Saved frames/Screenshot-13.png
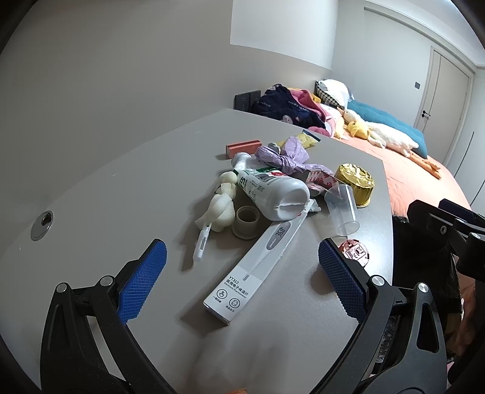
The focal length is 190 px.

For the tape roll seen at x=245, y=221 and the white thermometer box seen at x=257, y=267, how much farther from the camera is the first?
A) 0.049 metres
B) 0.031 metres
A) 0.049 metres
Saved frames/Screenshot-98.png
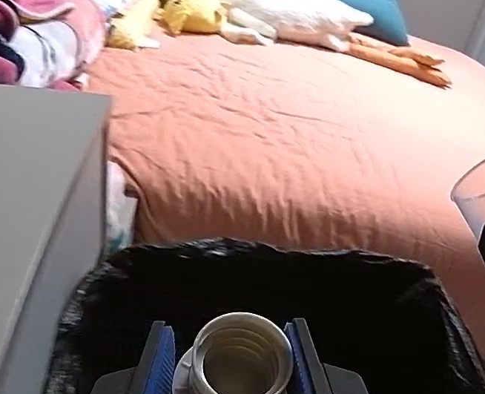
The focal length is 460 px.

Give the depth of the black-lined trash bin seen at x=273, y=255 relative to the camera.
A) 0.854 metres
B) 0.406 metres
B) 0.406 metres
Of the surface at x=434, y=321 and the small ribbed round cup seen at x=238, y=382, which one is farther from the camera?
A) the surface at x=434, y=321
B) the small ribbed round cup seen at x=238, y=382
A) the surface at x=434, y=321
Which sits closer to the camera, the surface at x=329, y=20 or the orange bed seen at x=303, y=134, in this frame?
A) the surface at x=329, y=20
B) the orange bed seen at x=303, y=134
B) the orange bed seen at x=303, y=134
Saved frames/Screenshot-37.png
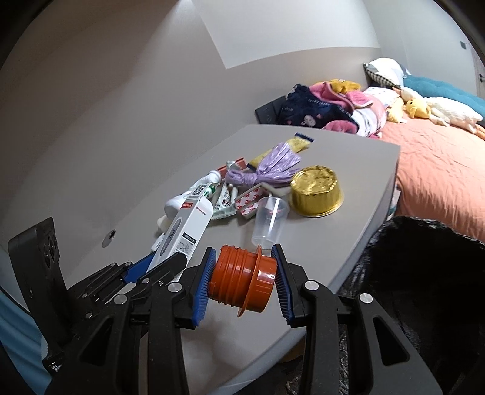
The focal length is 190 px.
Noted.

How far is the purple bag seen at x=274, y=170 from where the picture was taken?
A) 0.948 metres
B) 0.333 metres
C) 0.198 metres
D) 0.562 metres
B) 0.333 metres
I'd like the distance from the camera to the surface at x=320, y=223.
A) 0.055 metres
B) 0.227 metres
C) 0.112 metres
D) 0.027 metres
B) 0.227 metres
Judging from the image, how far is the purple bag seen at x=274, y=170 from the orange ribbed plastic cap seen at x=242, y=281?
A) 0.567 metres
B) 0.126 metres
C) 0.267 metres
C) 0.267 metres
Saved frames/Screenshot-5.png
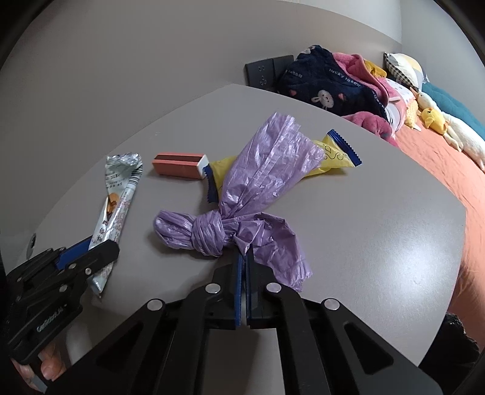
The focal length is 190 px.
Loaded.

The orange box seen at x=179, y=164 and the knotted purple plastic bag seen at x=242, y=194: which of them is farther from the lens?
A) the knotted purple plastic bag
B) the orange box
B) the orange box
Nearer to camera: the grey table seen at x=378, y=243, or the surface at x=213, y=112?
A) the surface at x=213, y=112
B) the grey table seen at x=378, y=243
B) the grey table seen at x=378, y=243
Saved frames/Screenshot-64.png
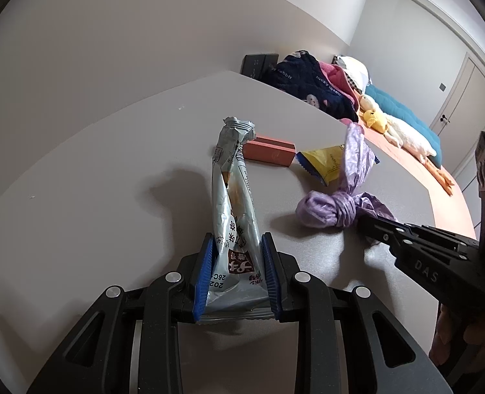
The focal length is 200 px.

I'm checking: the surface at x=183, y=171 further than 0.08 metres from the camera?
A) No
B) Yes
B) Yes
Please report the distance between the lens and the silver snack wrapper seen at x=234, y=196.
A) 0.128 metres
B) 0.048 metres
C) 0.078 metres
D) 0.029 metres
A) 0.128 metres
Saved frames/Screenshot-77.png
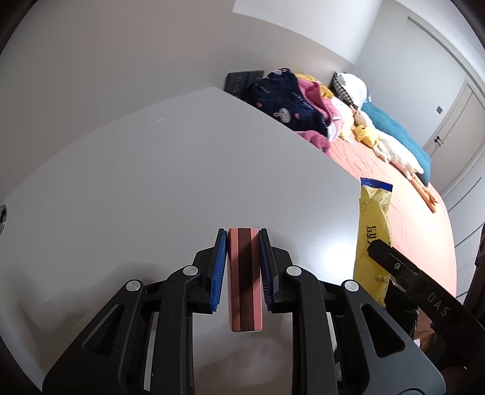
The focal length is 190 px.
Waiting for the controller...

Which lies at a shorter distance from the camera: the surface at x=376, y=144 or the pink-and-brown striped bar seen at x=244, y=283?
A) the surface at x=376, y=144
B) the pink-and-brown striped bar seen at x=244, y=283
B) the pink-and-brown striped bar seen at x=244, y=283
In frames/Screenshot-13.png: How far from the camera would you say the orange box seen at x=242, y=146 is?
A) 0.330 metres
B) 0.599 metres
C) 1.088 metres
A) 0.330 metres
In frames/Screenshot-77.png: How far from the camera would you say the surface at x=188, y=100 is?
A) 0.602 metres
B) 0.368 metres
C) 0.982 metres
B) 0.368 metres
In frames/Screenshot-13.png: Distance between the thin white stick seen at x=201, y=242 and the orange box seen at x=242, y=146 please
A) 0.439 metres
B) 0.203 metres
B) 0.203 metres
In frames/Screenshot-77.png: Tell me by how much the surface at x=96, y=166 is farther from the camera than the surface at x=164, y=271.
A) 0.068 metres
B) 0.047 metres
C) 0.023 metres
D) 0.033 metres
B) 0.047 metres
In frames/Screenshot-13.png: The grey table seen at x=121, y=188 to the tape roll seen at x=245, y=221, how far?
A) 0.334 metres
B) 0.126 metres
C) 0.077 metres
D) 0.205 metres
D) 0.205 metres
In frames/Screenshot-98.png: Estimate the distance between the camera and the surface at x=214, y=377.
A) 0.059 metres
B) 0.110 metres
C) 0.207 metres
B) 0.110 metres
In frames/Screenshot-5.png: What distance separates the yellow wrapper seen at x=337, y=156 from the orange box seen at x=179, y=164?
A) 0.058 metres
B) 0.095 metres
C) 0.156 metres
C) 0.156 metres
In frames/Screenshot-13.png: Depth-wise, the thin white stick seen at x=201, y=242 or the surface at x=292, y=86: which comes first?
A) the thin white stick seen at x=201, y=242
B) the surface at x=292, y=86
A) the thin white stick seen at x=201, y=242
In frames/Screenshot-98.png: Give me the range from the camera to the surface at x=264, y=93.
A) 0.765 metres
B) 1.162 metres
B) 1.162 metres
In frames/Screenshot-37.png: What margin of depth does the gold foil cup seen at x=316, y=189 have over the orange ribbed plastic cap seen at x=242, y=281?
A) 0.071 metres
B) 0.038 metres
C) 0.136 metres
C) 0.136 metres
